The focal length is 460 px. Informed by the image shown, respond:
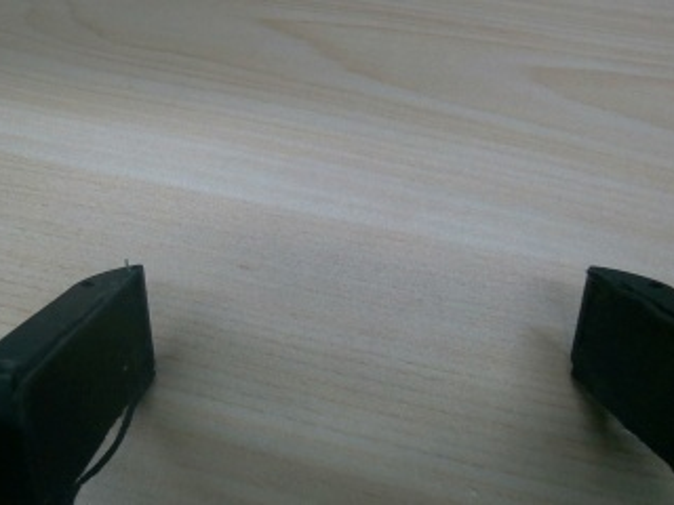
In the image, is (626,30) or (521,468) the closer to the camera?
(521,468)

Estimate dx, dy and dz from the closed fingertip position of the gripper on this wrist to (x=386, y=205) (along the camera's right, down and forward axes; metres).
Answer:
(0.008, -0.019, 0.005)

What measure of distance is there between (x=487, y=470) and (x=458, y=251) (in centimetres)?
4.8

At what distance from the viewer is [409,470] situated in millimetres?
90

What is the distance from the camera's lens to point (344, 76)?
139 mm

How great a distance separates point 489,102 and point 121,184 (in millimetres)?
107

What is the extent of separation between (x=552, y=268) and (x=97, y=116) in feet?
0.424

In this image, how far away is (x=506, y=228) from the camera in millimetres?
116

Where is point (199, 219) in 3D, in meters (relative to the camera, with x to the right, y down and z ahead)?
(-0.035, -0.008, 0.115)

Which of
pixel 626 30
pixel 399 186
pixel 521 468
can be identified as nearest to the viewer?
pixel 521 468

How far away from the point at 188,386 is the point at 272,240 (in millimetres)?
39

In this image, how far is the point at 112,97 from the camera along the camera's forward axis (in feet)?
0.436

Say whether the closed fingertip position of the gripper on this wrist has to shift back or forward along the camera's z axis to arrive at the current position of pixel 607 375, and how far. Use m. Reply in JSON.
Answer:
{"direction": "back", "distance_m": 0.033}

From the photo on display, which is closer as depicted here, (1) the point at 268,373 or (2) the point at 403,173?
(1) the point at 268,373

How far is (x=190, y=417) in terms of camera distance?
0.305 ft

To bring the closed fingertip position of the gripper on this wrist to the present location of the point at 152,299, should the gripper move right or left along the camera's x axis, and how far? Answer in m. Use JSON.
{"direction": "left", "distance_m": 0.048}

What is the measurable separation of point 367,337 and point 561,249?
53mm

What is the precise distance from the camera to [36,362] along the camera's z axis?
0.052 meters

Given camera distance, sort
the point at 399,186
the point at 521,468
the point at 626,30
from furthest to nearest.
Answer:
1. the point at 626,30
2. the point at 399,186
3. the point at 521,468

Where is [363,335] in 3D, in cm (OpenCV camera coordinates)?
(0.6, 1.8, 10.2)

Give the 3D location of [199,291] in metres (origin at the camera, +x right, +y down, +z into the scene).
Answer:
(-0.032, 0.009, 0.106)

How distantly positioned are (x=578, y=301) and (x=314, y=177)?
70 mm

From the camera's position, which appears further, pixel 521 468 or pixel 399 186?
pixel 399 186

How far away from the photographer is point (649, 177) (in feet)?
0.407

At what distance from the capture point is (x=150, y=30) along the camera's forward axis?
14.7cm

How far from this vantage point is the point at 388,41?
5.78 inches

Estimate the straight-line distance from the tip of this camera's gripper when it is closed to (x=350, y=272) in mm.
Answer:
4
